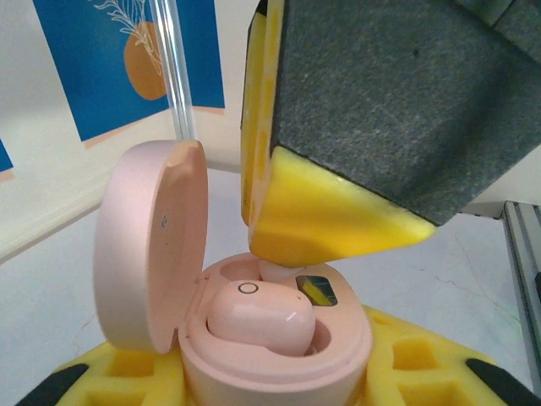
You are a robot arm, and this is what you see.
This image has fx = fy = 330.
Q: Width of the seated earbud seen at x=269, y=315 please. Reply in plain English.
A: The estimated width of the seated earbud seen at x=269, y=315 is 1.2cm.
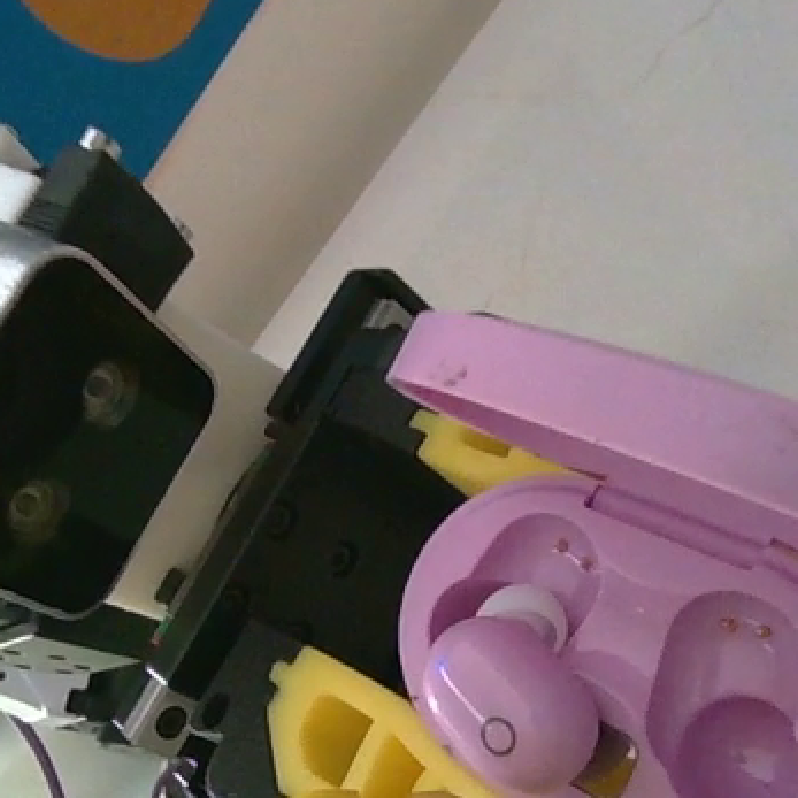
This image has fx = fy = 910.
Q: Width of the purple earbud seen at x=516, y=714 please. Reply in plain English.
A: The estimated width of the purple earbud seen at x=516, y=714 is 2.2cm.
